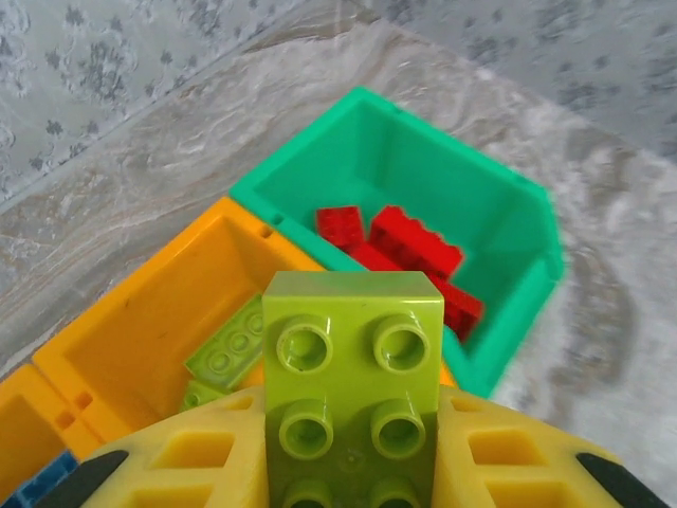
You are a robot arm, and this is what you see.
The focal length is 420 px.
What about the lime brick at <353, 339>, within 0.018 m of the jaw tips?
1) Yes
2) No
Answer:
2) No
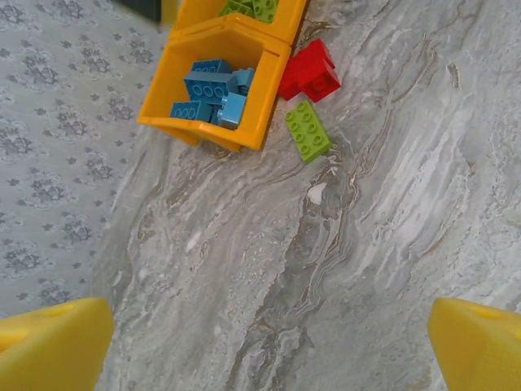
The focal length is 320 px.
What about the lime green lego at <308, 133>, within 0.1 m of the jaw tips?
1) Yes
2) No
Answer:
2) No
